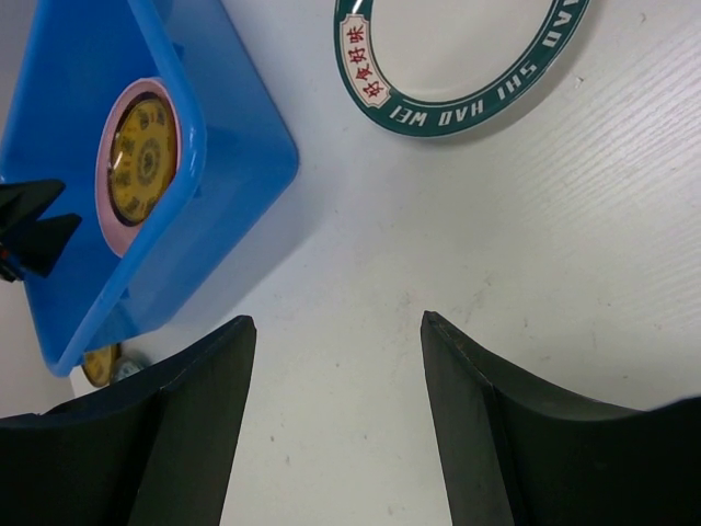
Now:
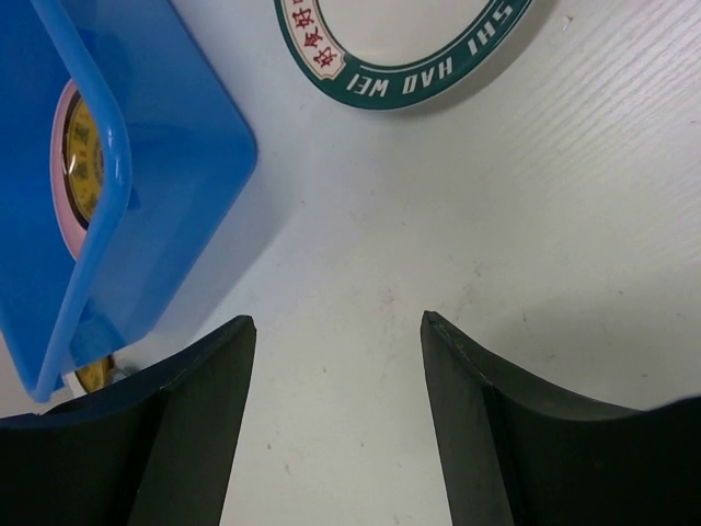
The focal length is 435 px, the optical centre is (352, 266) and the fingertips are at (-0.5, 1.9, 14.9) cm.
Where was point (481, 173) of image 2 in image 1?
[499, 197]
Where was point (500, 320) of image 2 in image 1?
[504, 325]
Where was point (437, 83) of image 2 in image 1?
[469, 119]
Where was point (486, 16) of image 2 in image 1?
[515, 70]
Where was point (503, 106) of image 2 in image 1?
[522, 143]
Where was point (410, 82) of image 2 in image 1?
[445, 117]
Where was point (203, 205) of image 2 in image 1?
[244, 206]
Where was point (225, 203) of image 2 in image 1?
[262, 206]
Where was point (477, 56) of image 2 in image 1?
[504, 101]
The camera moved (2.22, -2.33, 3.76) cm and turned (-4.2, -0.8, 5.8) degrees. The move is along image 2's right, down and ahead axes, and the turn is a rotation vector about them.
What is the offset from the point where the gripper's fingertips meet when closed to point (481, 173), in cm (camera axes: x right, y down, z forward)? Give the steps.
Match in image 1: (499, 197)
Lens distortion: small
Corrected for the turn = (499, 197) rotated by (4.2, 0.8, -5.8) degrees = (499, 148)
Parallax in y = 148 - 173 = -25 px
Pixels from centre = 148 - 266 = -118 px
Depth = (focal length · move down - pixels from centre · move ahead) / parallax = (435 · (-2.33) - (-118) · 3.76) / (-25) = (-1013.55 - (-443.68)) / (-25) = -569.87 / (-25) = 22.8 cm
Right of the camera = (x - centre x) · depth / focal length = (481 - 352) · 22.8 / 435 = 6.8 cm
Down from the camera = (y - centre y) · depth / focal length = (173 - 266) · 22.8 / 435 = -4.9 cm
Offset = (right, down, depth) - fingertips = (6.8, -4.9, 22.8) - (-0.5, 1.9, 14.9) = (7.3, -6.8, 7.9) cm
Between the fingers? no
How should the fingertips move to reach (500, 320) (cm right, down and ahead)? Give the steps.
Match in image 1: (504, 325)
Lens distortion: small
Corrected for the turn = (504, 325) rotated by (4.2, 0.8, -5.8) degrees = (513, 277)
Parallax in y = 277 - 320 = -43 px
Pixels from centre = 277 - 266 = 11 px
Depth = (focal length · move down - pixels from centre · move ahead) / parallax = (435 · (-2.33) - 11 · 3.76) / (-43) = (-1013.55 - 41.36) / (-43) = -1054.91 / (-43) = 24.5 cm
Right of the camera = (x - centre x) · depth / focal length = (500 - 352) · 24.5 / 435 = 8.3 cm
Down from the camera = (y - centre y) · depth / focal length = (320 - 266) · 24.5 / 435 = 3.0 cm
Offset = (right, down, depth) - fingertips = (8.3, 3.0, 24.5) - (-0.5, 1.9, 14.9) = (8.8, 1.1, 9.6) cm
Between the fingers? no
